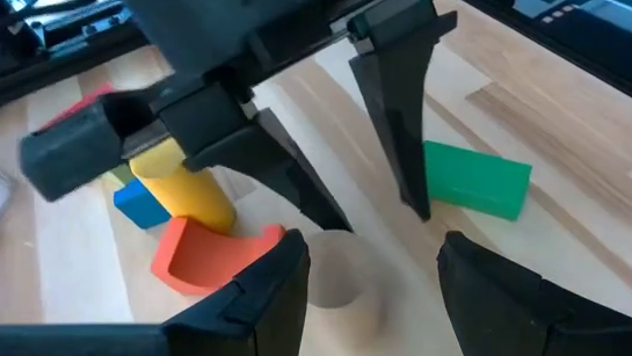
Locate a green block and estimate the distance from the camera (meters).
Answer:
[476, 179], 0.192 meters

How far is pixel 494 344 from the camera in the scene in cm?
7.2

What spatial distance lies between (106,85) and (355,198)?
0.808 ft

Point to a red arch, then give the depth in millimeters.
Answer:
(211, 253), 193 millimeters

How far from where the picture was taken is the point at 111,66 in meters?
0.34

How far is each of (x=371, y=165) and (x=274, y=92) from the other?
0.10 m

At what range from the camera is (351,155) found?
0.771 feet

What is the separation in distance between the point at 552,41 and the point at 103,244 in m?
0.33

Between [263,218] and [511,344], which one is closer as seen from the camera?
[511,344]

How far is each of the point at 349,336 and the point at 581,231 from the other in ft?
0.42

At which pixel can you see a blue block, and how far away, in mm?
[140, 203], 212 mm

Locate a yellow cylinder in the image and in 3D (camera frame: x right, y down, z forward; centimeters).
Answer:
[178, 184], at (-6.4, 0.3, 17.8)

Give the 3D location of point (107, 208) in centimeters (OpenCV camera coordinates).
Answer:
(-13.2, 1.9, 24.5)

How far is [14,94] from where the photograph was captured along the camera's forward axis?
33.4 cm

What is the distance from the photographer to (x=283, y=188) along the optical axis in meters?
0.14

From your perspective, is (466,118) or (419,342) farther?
(466,118)

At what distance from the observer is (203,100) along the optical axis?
121mm

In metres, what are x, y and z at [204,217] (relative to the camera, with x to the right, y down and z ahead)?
(-0.057, 0.020, 0.197)

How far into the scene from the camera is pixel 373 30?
12.1cm

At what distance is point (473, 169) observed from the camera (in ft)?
0.64

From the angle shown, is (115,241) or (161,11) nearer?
(161,11)
